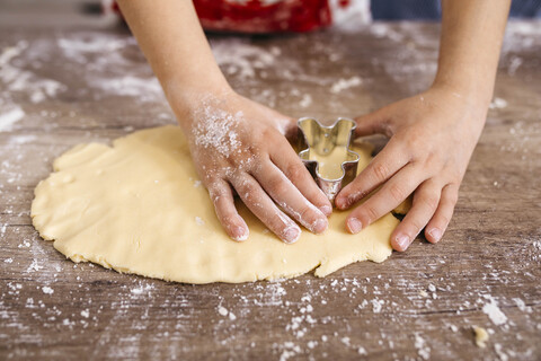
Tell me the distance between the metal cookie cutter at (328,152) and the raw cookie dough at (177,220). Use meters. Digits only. 0.136
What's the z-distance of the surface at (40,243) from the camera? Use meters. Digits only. 0.406
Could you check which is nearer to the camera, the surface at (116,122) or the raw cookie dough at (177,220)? raw cookie dough at (177,220)
